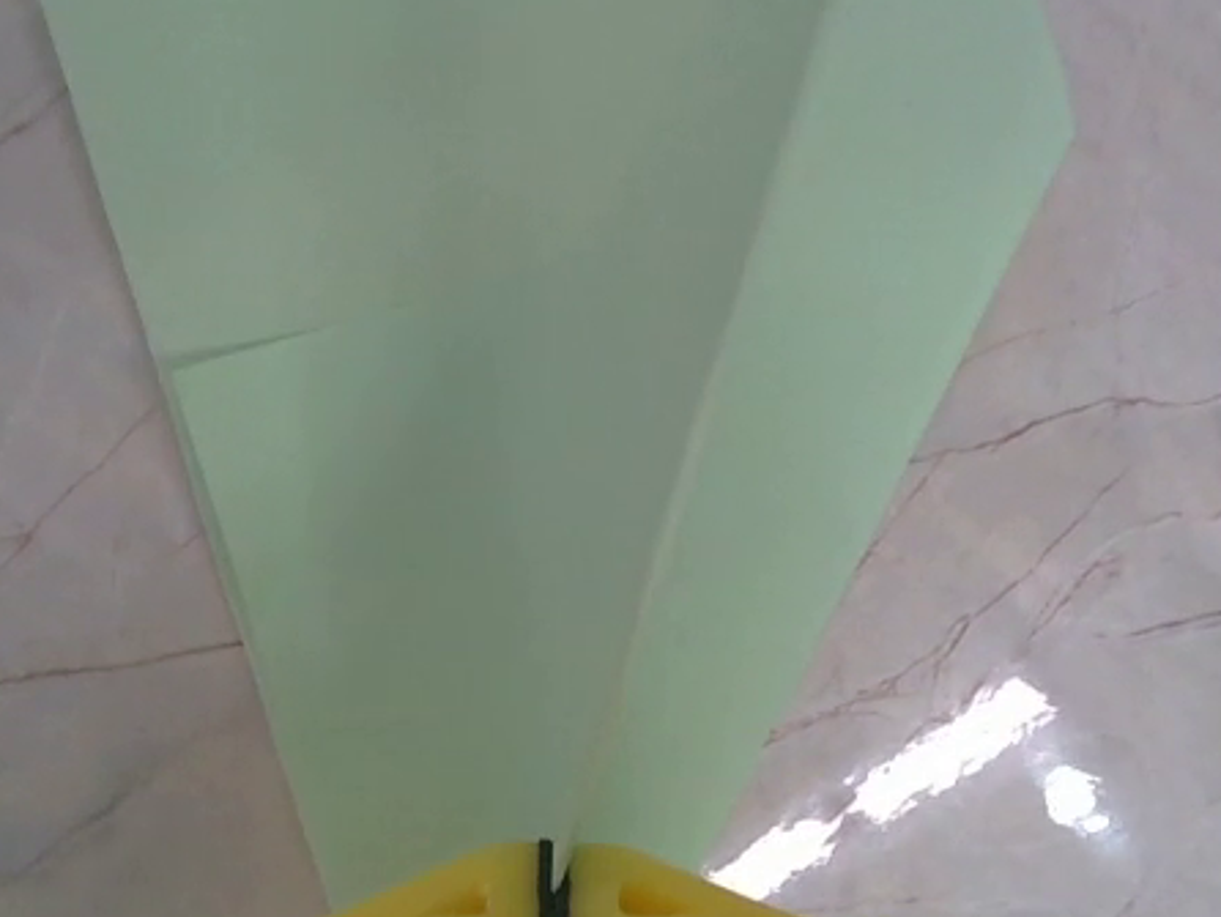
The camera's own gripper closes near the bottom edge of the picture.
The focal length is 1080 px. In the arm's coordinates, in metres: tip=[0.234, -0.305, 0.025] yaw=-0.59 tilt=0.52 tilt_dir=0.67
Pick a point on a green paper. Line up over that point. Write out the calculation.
Green paper: pixel (480, 384)
Spot straight below the gripper: (537, 871)
Error right in the image ≈ -0.005 m
Error up in the image ≈ 0.046 m
Image right, in the arm's axes = (cos(yaw), sin(yaw)) = (cos(-0.59), sin(-0.59)) = (0.831, -0.556)
Image up, in the arm's axes = (-sin(yaw), cos(yaw)) = (0.556, 0.831)
Move = error right × image right + error up × image up = -0.005 × (0.831, -0.556) + 0.046 × (0.556, 0.831) = (0.021, 0.041) m
Target = tip + move = (0.234, -0.305) + (0.021, 0.041) = (0.255, -0.264) m
Distance to move = √(0.021² + 0.041²) = 0.046 m
Lined up before the move (within 0.02 m)? 0.046 ≥ 0.02, so no
